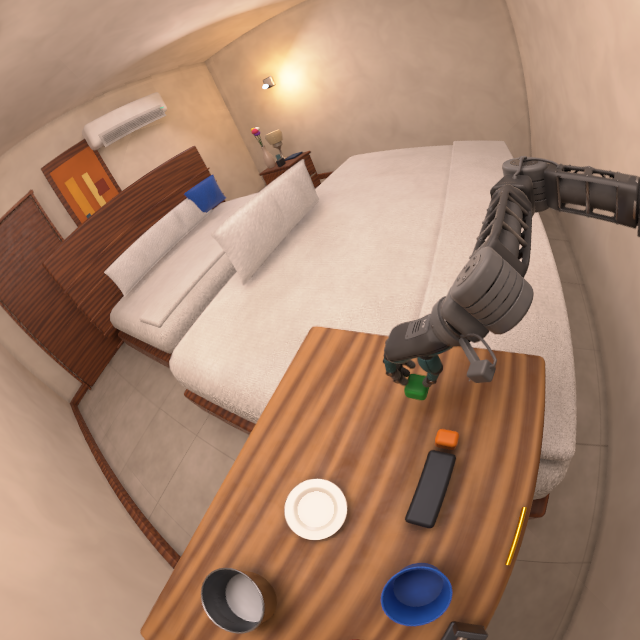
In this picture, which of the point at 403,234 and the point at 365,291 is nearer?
the point at 365,291

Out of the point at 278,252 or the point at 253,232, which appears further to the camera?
the point at 278,252

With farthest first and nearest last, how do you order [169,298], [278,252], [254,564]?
[169,298] > [278,252] > [254,564]

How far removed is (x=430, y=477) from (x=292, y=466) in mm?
267

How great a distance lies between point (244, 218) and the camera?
1.367 metres

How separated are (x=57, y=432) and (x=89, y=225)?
2027 mm

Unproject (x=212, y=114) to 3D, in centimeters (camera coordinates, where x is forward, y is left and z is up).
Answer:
(346.8, 177.1, 338.6)

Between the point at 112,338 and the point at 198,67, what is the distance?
4430 millimetres

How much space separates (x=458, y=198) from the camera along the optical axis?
1.347 metres

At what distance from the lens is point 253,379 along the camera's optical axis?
1019 mm

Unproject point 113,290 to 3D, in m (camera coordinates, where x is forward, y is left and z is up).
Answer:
(2.441, 2.252, 0.322)

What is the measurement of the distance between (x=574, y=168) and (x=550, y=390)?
55.9cm

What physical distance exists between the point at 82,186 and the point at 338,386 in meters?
3.530

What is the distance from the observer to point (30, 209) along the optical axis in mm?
1587

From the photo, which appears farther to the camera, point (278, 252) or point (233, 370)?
point (278, 252)

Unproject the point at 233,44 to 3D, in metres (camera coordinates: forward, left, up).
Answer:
(2.632, 1.338, 4.262)

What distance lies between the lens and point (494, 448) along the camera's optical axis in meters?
0.384

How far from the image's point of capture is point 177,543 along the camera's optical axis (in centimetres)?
106.9

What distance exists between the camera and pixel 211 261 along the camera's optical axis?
196.0 cm

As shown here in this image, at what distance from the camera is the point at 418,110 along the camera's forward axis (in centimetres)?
273.4

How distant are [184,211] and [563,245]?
3665mm

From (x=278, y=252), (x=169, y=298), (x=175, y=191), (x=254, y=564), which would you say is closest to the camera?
(x=254, y=564)

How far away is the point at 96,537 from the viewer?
2.290 ft
